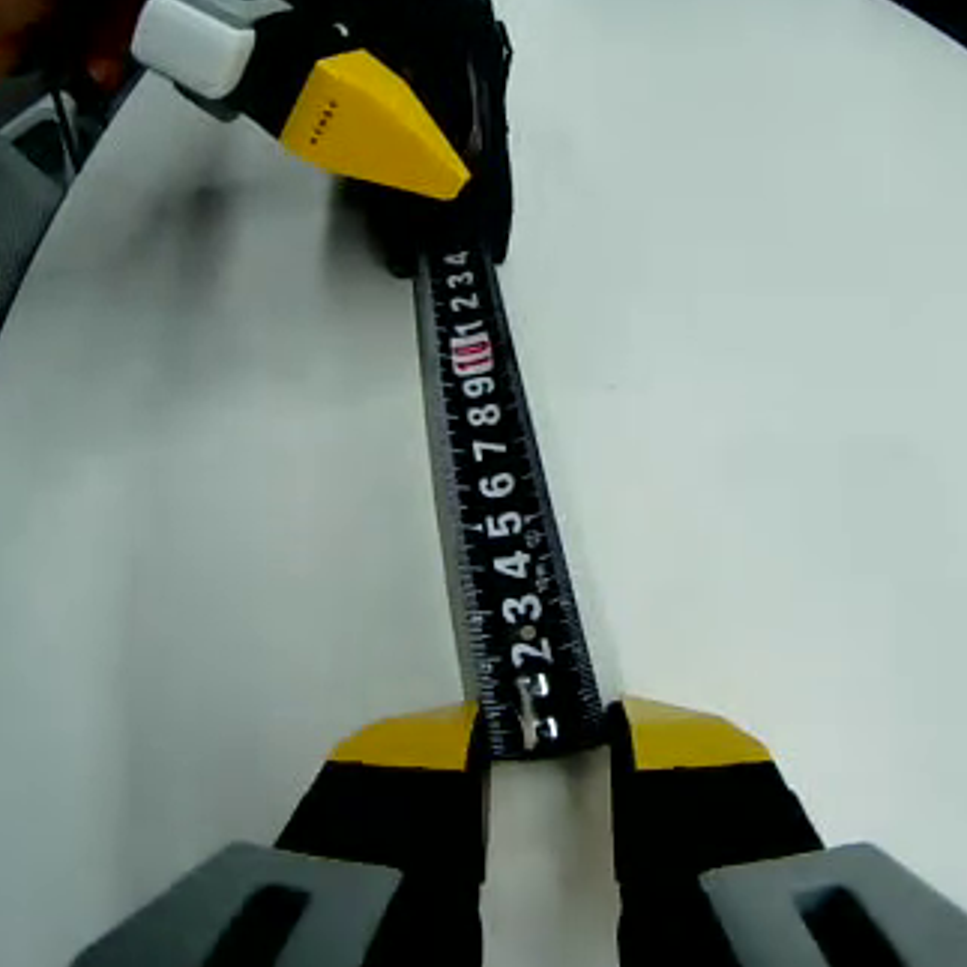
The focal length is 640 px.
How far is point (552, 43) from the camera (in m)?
0.296
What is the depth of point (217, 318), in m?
0.195
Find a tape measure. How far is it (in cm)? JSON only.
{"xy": [528, 666], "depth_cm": 11.5}
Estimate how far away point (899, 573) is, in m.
0.135
